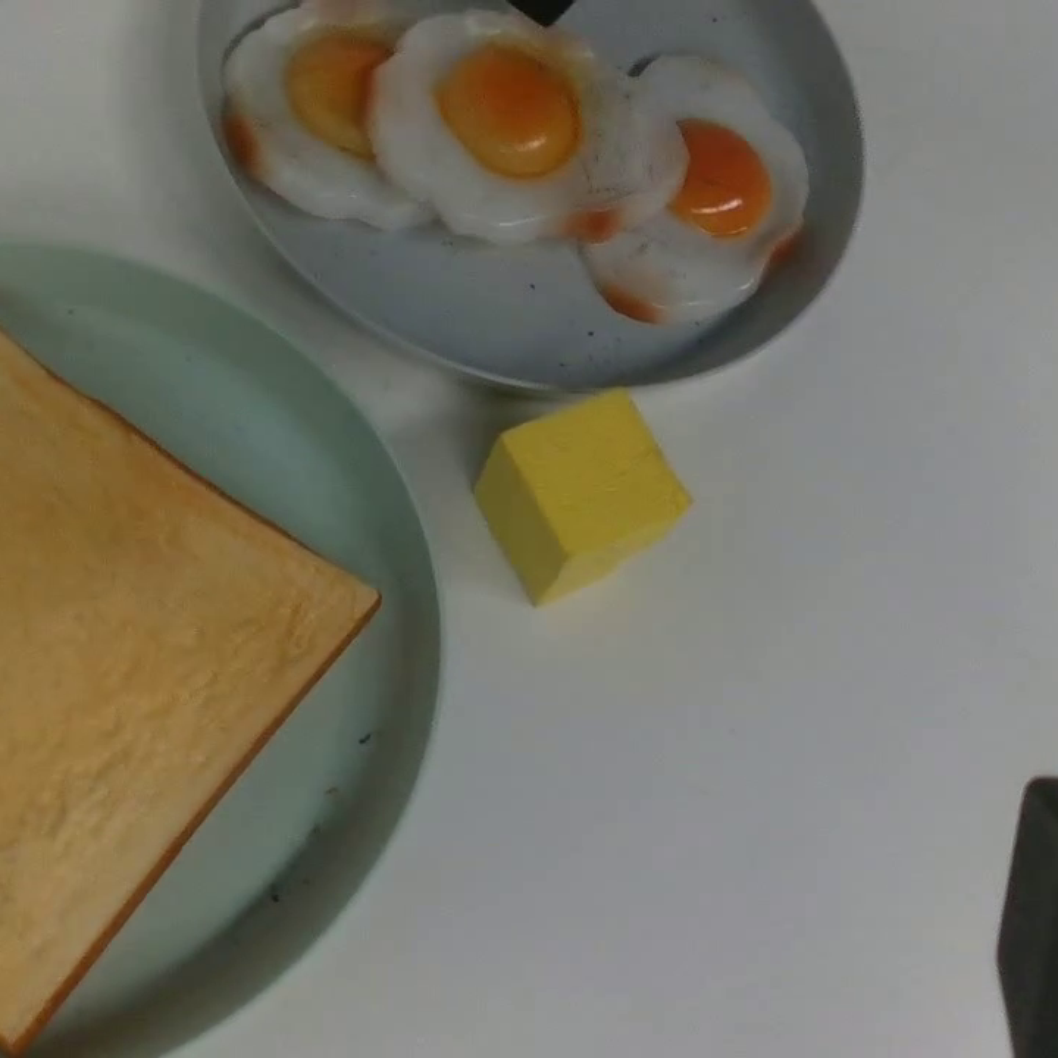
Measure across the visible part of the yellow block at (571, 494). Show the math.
True size ≈ 4.8 cm
Opposite edges: (494, 538), (659, 445)
Apparent size = √((659 - 494)² + (538 - 445)²) = 189 px
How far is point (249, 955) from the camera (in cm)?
27.4
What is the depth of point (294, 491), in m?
0.320
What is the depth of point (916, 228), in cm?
40.6
